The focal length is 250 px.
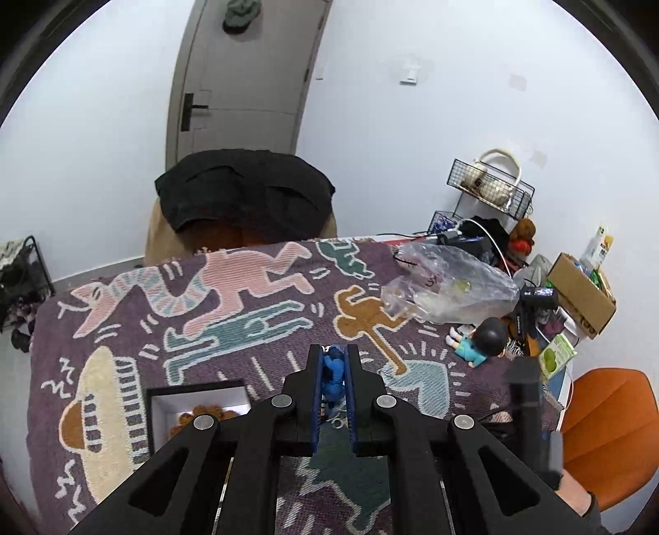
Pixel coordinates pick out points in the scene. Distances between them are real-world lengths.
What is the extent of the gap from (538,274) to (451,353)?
376 millimetres

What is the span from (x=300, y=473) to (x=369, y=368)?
0.171 meters

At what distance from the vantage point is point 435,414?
0.285 meters

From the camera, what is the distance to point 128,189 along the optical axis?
1.051m

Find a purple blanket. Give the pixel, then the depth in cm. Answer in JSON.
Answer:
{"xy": [263, 362], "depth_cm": 30.4}

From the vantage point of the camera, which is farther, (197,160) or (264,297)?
(197,160)

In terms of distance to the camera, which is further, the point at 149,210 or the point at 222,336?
the point at 149,210

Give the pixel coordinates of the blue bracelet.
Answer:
(333,373)

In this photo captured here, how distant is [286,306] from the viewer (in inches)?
15.54

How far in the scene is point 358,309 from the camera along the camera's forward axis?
425 millimetres

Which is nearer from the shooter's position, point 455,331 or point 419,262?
point 455,331

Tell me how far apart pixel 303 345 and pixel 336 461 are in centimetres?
16.4

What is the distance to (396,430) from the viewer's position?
6.3 cm

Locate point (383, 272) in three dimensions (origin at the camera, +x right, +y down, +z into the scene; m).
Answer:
(0.111, -0.029, 0.537)

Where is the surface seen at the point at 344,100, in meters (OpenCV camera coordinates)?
(0.068, -1.022, 1.117)

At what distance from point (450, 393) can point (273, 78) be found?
175.5 centimetres

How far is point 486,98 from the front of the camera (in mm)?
584

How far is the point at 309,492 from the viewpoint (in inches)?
7.34

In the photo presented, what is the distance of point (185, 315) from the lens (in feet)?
1.073

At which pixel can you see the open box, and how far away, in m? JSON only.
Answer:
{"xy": [197, 398], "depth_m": 0.206}
